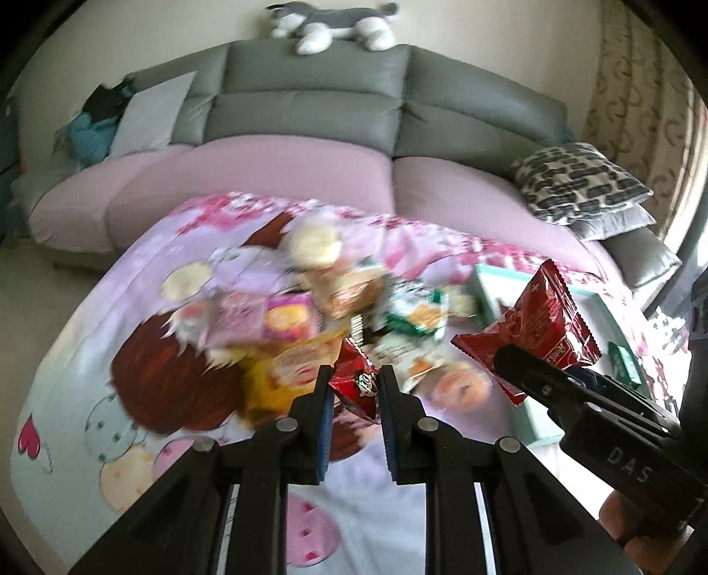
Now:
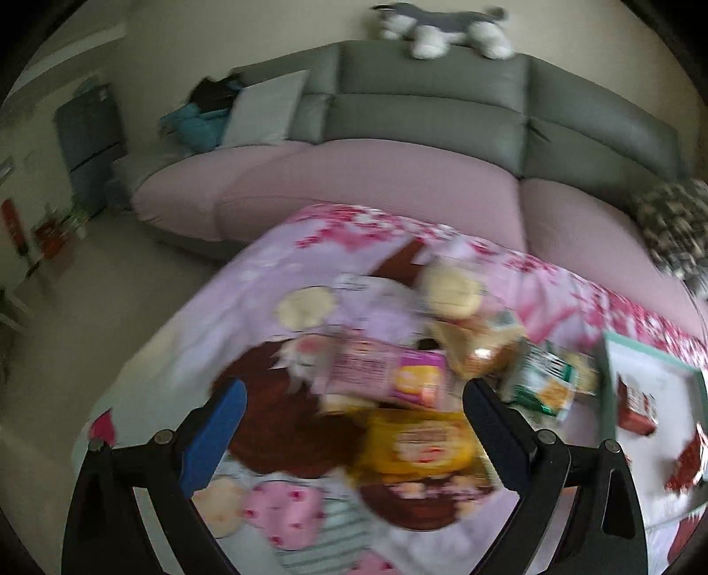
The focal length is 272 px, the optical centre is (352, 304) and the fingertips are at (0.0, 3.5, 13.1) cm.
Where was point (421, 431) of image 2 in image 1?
[295, 354]
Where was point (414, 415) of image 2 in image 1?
[286, 344]
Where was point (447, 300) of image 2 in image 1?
[307, 251]
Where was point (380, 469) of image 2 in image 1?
[266, 403]
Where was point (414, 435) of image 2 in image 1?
[289, 358]
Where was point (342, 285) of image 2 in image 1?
[219, 258]
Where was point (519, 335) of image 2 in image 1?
[382, 272]
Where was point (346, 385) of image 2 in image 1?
[224, 334]
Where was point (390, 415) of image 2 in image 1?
[269, 354]
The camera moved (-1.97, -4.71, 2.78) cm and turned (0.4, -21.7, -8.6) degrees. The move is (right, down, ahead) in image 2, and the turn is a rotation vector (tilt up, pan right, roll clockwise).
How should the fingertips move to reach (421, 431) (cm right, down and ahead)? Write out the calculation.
Match in image 1: (295, 354)
Lens distortion: too large to triangulate
Estimated depth: about 15.7 cm
Right of the camera: about 4.4 cm
Down from the camera: about 8.1 cm
Offset = (right, down, depth) - fingertips = (4.4, 8.1, 15.7) - (0.0, 3.5, 13.1) = (4.4, 4.6, 2.6) cm
Would the fingertips close on that exact spot? no
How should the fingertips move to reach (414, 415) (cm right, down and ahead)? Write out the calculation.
Match in image 1: (286, 344)
Lens distortion: too large to triangulate
Estimated depth: about 17.2 cm
Right of the camera: about 4.2 cm
Down from the camera: about 7.6 cm
Offset = (right, down, depth) - fingertips = (4.2, 7.6, 17.2) - (0.0, 3.5, 13.1) = (4.2, 4.1, 4.1) cm
Would the fingertips close on that exact spot? no
